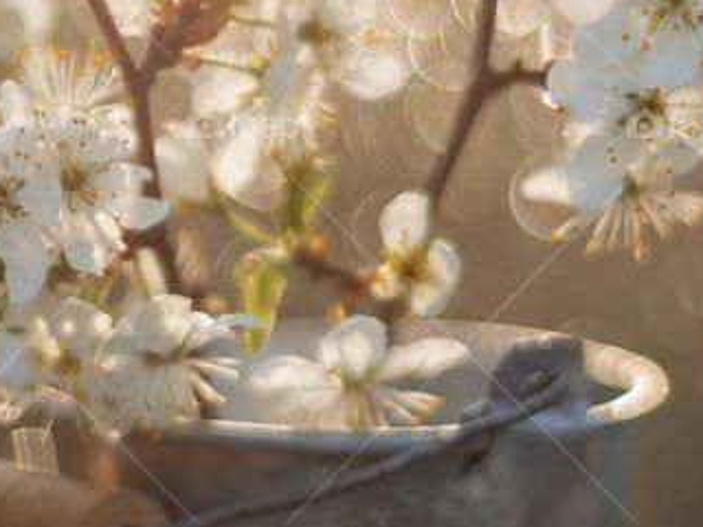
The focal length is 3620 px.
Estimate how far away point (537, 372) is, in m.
0.439
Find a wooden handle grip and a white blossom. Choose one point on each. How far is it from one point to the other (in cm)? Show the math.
Wooden handle grip: at (16, 519), depth ≈ 43.2 cm
White blossom: at (354, 378), depth ≈ 43.1 cm
Offset across the image ≈ 4.4 cm
Depth offset = 43.2 - 43.1 = 0.1 cm
Total distance = √(offset across the image² + depth offset²) = √(4.4² + 0.1²) = 4.4 cm
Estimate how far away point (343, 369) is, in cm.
43.1
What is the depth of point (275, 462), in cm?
42.9
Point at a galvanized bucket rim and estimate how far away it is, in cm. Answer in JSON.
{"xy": [561, 422], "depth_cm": 43.6}
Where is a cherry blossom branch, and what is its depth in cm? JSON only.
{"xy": [491, 29], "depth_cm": 44.8}
